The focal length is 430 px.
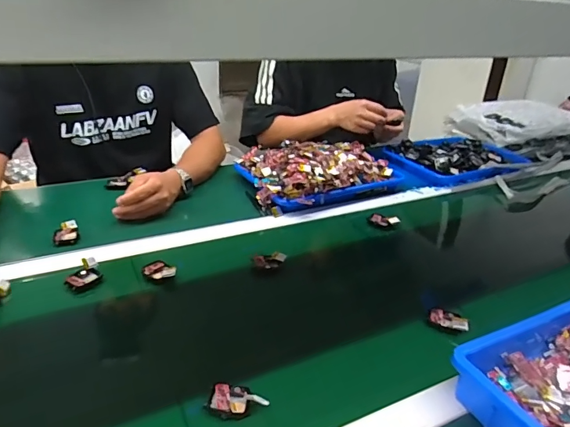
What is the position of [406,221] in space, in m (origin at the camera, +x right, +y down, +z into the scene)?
(0.738, 0.051, 2.642)

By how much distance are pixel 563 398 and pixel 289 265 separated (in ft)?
3.10

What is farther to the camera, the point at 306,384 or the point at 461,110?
the point at 461,110

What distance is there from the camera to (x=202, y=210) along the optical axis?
896 mm

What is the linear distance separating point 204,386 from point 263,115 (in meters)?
0.88

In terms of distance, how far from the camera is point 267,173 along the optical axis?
90.1cm

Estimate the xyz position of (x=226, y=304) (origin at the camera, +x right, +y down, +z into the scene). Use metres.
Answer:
(-0.192, 0.296, 1.415)

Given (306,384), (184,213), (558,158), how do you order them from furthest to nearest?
(558,158) → (184,213) → (306,384)

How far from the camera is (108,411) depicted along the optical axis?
1.24 meters

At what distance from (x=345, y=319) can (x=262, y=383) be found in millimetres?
543

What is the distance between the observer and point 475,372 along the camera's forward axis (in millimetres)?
436

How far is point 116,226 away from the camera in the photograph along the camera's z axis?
2.732 feet

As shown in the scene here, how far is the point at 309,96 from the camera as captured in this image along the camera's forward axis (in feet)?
3.95

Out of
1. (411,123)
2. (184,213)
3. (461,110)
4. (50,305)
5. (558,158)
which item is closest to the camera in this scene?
(50,305)

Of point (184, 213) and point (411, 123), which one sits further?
point (411, 123)

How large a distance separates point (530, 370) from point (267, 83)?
91.8cm

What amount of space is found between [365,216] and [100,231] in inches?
20.25

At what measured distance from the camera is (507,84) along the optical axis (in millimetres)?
2288

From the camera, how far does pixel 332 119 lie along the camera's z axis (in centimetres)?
111.0

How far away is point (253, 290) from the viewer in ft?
4.61

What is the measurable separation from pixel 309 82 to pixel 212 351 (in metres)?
0.89

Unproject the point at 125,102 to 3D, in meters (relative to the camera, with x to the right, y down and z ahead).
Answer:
(-0.362, -0.251, 0.983)

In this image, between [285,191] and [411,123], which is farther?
[411,123]
